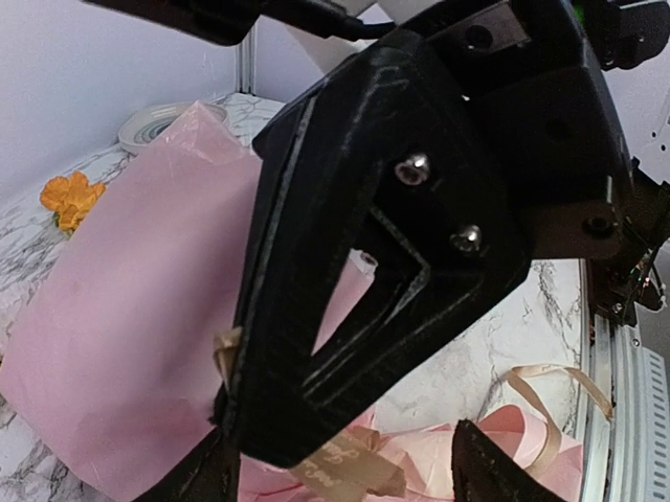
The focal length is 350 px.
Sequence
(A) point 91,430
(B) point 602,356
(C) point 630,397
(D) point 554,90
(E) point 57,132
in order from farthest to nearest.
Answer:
(E) point 57,132
(B) point 602,356
(C) point 630,397
(A) point 91,430
(D) point 554,90

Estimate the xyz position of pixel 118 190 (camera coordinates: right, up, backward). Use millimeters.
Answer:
(-119, 36, -161)

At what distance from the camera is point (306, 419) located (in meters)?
0.063

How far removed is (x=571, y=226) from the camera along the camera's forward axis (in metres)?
0.070

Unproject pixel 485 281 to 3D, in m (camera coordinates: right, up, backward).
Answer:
(0.033, -0.005, -0.077)

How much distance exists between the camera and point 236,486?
8.4cm

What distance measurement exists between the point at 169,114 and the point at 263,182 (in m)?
0.601

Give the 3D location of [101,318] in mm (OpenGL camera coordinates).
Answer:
(-109, -27, -134)

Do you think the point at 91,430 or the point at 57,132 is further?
the point at 57,132

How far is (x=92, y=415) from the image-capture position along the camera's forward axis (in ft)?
0.413

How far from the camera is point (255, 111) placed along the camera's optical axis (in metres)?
0.610

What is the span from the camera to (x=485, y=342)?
281 mm

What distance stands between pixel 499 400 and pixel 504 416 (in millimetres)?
86

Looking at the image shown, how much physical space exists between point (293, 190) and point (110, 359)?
0.126 meters

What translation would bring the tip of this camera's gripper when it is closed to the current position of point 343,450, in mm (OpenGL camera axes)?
(0, 8, 17)

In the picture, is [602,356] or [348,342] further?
[602,356]

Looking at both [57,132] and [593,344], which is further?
[57,132]

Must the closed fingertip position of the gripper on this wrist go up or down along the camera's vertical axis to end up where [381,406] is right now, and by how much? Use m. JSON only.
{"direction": "down", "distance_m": 0.051}

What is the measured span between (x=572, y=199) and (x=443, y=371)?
219 millimetres

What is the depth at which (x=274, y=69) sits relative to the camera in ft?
2.287

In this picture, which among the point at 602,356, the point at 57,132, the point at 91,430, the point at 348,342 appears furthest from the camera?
the point at 57,132

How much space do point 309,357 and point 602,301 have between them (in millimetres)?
398

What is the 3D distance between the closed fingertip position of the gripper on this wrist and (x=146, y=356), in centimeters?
9.2

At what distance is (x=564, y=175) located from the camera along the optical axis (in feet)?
0.222

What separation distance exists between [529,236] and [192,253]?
0.136 metres

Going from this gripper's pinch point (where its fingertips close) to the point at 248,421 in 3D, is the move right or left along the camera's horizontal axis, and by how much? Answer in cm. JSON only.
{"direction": "left", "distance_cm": 1.8}

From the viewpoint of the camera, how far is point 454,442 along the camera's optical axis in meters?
0.087
